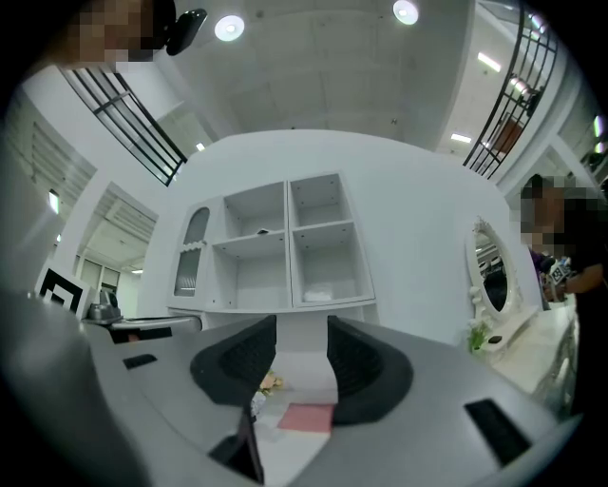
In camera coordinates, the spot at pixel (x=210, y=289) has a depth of 56.5 cm.
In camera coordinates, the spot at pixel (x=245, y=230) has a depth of 90.1 cm.
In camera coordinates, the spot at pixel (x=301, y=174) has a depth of 104.0 cm.
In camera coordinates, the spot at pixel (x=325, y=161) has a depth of 107.2 cm.
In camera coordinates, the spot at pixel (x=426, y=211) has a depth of 76.1 cm.
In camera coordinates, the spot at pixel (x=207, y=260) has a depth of 58.6 cm.
